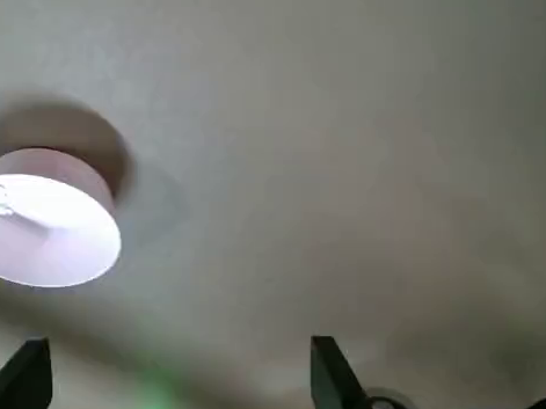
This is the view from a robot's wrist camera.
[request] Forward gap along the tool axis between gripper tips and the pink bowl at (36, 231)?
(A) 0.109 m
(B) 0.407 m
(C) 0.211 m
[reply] C
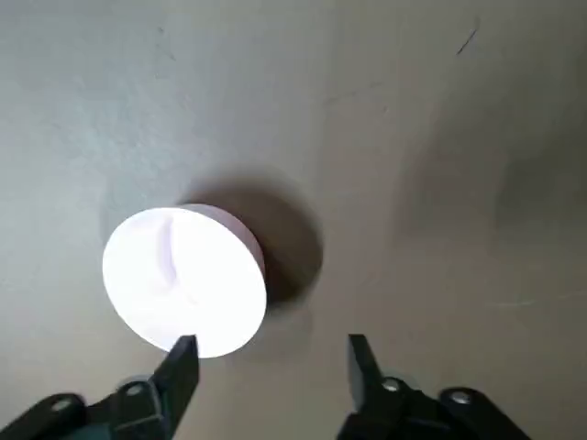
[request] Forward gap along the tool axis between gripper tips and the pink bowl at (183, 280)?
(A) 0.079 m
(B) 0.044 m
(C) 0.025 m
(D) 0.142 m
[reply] D
